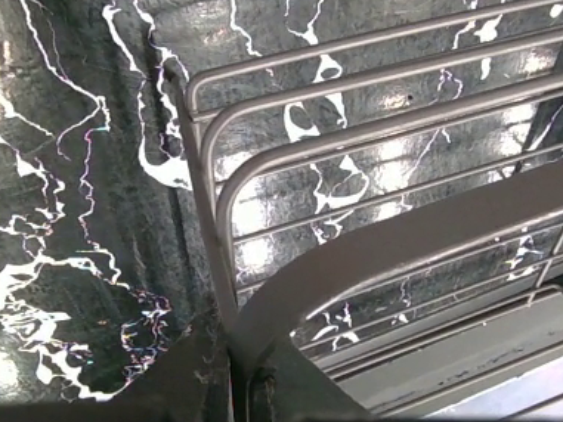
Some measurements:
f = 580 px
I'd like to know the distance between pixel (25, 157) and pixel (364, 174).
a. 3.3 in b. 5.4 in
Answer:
b
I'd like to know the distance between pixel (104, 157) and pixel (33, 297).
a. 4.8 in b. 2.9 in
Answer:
b
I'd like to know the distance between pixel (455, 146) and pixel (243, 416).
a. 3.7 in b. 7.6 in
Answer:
b
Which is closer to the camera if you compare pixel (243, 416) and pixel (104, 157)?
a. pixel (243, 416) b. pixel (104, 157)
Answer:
a
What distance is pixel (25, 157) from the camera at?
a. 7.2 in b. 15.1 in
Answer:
a
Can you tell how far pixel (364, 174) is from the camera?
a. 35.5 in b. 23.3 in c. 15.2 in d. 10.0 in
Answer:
d
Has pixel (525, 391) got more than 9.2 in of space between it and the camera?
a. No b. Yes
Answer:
b
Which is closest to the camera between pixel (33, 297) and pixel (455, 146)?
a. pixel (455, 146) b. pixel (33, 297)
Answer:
b
